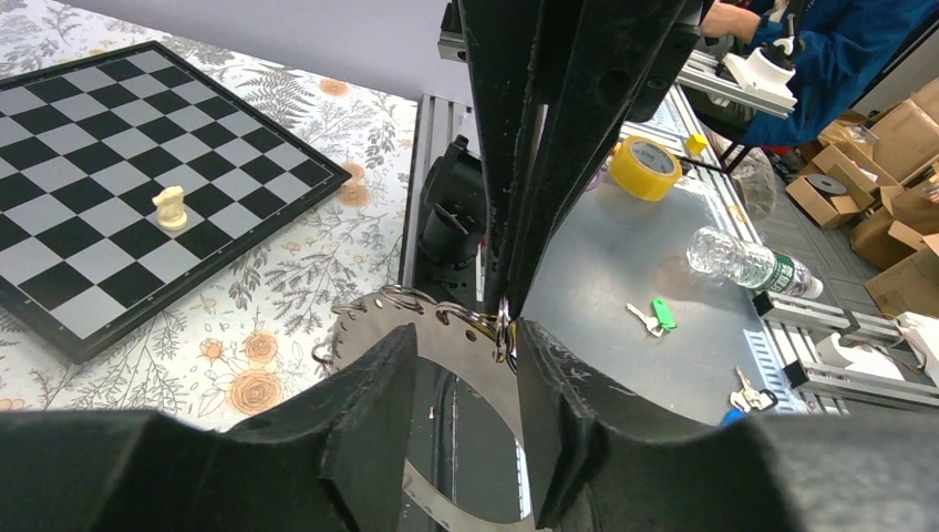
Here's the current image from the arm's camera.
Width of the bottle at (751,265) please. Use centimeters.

6.1 cm

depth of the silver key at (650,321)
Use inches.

23.3 in

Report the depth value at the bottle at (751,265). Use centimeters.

66.2 cm

